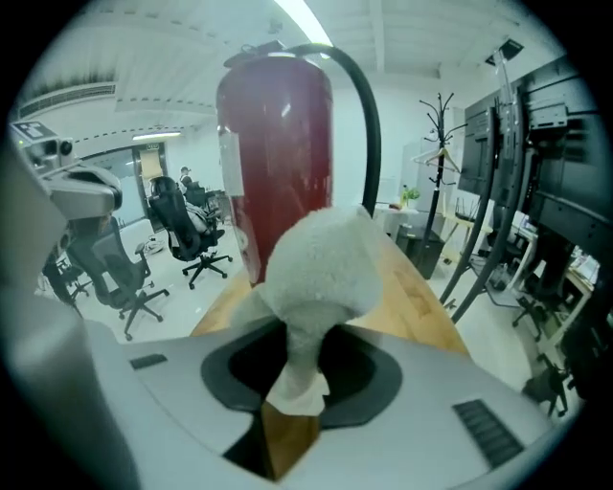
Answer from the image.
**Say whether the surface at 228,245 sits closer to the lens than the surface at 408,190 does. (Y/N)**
N

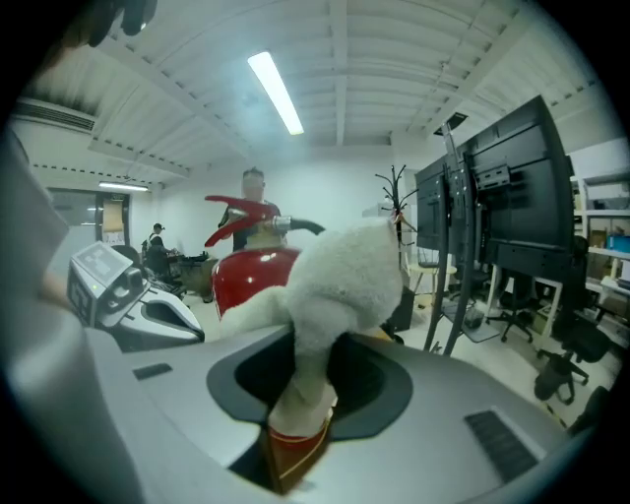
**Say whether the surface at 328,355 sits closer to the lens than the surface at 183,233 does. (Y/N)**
Y

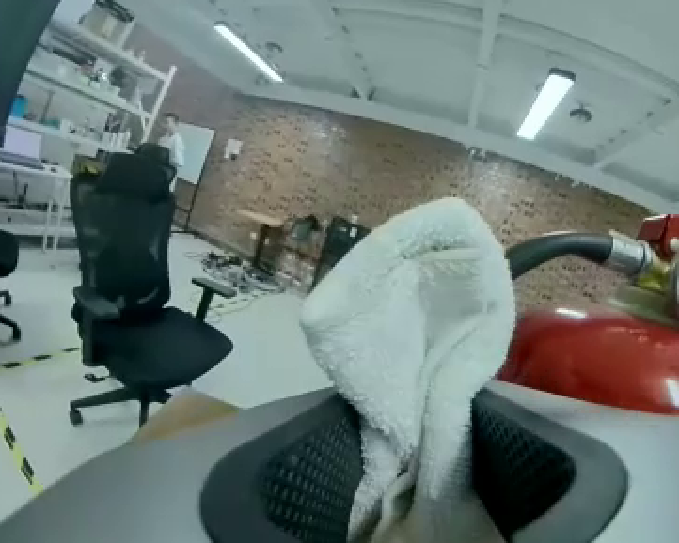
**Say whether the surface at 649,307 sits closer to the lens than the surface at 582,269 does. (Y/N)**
Y

